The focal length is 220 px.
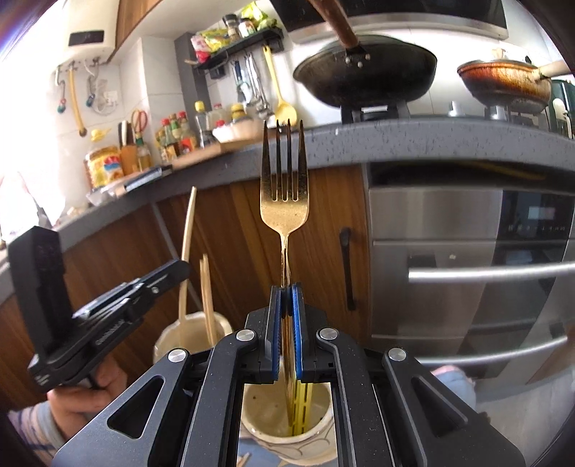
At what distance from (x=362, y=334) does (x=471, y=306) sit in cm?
22.0

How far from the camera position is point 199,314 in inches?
7.86

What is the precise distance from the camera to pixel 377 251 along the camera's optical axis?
0.997 ft

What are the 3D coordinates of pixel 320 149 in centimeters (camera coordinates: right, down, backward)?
(3.9, -10.3, -24.5)

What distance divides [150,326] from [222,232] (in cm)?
32.2

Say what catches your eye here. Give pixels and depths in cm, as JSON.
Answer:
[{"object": "gold fork", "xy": [285, 201], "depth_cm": 13.5}, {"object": "steel oven", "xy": [467, 269], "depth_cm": 21.9}]

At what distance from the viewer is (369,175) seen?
0.268m

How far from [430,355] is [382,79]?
0.565 meters

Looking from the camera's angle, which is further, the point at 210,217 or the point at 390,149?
the point at 210,217

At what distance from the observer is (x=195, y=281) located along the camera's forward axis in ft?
1.817

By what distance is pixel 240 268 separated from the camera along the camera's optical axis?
1.460 feet

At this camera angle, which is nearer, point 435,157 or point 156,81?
point 435,157

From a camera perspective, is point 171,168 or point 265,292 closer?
point 171,168

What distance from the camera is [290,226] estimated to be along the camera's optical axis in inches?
5.12

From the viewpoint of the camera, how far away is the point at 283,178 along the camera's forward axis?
139mm

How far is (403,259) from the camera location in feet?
0.957

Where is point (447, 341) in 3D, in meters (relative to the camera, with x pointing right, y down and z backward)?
(0.316, 0.205, -0.316)

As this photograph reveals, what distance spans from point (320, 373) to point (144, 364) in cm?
57.7
